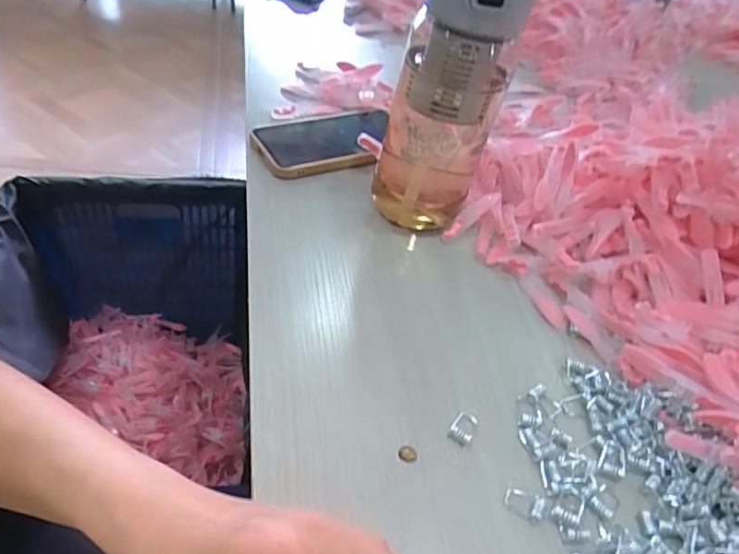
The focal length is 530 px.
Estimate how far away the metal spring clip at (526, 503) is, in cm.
31.2
